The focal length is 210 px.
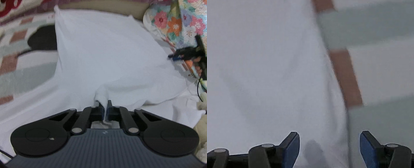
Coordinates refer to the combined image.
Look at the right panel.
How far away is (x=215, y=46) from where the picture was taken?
28.9 cm

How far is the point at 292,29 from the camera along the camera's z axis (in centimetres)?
26.9

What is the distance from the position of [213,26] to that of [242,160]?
0.283 meters

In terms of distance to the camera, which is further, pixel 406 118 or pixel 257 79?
pixel 257 79

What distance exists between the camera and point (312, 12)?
26.6 cm

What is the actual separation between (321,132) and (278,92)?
6.5 cm

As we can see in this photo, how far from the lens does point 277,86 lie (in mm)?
236

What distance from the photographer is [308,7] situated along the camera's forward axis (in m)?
0.270

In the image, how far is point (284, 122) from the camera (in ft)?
0.705

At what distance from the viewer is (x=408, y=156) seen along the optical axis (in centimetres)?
8.5

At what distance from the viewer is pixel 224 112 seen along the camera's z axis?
23.5 cm

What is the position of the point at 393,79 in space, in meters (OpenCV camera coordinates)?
(0.086, -0.005, 0.212)

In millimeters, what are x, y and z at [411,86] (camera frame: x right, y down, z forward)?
(103, 3, 204)

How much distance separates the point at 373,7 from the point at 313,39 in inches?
3.64

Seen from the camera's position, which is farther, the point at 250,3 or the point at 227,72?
the point at 250,3

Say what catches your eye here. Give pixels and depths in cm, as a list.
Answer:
- checked bedsheet (411,49): 22.3 cm

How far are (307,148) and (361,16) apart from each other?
0.565 feet

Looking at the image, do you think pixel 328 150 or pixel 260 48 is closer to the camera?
pixel 328 150
